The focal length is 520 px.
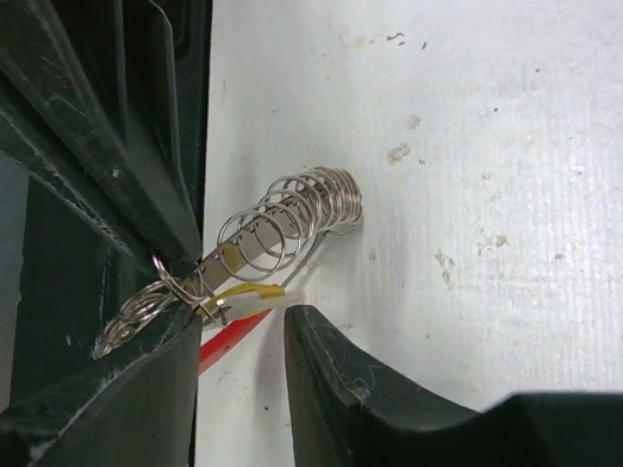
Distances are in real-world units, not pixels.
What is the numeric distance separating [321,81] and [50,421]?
24.7 cm

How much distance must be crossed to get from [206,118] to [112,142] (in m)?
0.196

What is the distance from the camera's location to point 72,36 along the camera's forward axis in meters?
0.130

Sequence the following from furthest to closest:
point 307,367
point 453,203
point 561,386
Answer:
point 453,203, point 561,386, point 307,367

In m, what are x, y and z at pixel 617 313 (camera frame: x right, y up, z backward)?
(0.122, -0.033, -0.221)

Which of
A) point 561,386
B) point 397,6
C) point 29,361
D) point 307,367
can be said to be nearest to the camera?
point 307,367

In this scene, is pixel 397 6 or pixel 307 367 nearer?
pixel 307 367

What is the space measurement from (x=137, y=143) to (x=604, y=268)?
0.633 feet

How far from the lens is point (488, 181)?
24.6cm

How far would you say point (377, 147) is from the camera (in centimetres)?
26.6

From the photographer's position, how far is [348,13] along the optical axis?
0.286 m

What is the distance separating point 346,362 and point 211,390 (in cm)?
18.9

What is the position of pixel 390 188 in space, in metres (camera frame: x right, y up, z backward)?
(0.037, 0.022, -0.259)

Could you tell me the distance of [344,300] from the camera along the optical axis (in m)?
0.255

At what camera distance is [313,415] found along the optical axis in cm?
9.2

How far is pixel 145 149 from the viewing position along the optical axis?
13.8cm

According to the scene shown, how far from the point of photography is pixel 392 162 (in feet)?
0.859

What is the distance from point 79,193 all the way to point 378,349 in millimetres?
165

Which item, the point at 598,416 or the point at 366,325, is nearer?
the point at 598,416

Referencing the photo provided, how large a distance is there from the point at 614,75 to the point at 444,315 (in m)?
0.125

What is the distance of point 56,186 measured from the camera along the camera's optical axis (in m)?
0.122

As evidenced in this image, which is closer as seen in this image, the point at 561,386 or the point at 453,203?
the point at 561,386

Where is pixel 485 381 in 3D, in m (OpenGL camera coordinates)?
(0.074, -0.064, -0.230)
